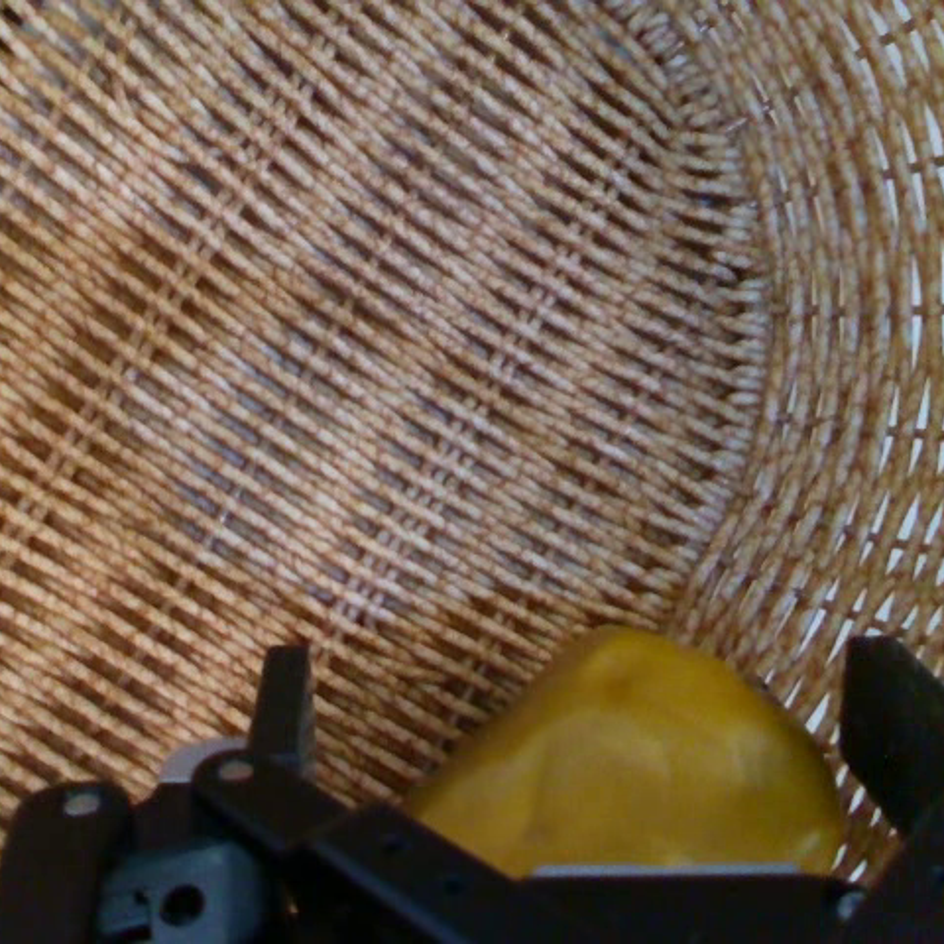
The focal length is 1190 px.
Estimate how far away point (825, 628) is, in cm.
22.0
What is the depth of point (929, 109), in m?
0.21
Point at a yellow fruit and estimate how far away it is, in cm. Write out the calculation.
Pixel: (634, 769)
Edges: (454, 752), (818, 749)
Span in the image = √((818 - 454)² + (752 - 749)²) = 364 px
Actual span ≈ 5.5 cm
Depth = focal length · actual span / span in the image = 1190 · 5.5 / 364 = 18.0 cm
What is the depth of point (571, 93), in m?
0.23
